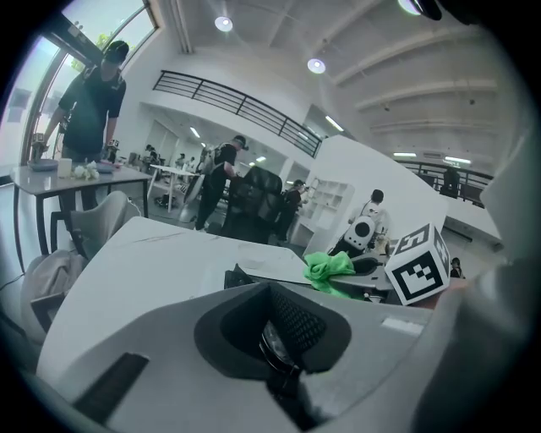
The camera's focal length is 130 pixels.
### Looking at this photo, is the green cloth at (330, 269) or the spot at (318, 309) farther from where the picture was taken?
the green cloth at (330, 269)

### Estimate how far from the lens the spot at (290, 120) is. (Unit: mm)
3636 millimeters

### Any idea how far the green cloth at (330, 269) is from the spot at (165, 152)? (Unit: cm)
646.4 centimeters

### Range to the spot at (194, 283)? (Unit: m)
0.233 meters

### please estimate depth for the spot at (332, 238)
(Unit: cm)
267.3 centimeters

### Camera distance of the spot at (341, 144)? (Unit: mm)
3238 millimeters

